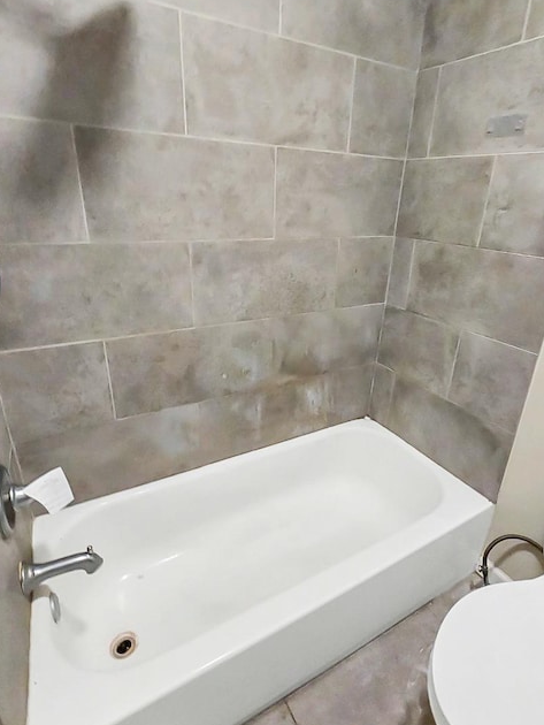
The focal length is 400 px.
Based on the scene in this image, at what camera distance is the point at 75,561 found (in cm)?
110

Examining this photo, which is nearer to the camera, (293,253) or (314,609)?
(314,609)

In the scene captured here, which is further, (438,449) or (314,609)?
(438,449)

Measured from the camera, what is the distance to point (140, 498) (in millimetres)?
1488

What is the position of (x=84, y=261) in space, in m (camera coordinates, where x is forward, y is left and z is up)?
(1.17, 0.52, 0.29)

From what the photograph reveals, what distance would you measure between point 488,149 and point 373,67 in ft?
1.63

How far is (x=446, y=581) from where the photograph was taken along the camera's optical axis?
145 centimetres

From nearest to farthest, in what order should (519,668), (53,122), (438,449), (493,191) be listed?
(519,668) < (53,122) < (493,191) < (438,449)

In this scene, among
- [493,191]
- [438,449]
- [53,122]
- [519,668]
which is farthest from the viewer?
[438,449]

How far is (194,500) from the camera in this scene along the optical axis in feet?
5.21

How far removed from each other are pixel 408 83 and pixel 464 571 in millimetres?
1856

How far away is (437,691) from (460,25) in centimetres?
187

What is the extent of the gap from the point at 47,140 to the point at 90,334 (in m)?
0.52

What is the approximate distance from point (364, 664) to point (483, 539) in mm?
626

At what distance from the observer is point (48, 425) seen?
50.8 inches

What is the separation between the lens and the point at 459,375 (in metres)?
1.45

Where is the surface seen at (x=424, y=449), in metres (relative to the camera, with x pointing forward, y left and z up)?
(1.69, -0.68, -0.38)

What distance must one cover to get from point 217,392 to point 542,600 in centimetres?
116

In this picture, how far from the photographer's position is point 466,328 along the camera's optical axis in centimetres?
139

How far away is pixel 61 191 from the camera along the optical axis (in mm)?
1080

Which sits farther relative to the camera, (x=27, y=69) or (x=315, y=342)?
(x=315, y=342)

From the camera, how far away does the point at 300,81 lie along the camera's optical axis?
4.05ft

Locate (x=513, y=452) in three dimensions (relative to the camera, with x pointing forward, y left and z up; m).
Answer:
(1.32, -0.85, -0.31)
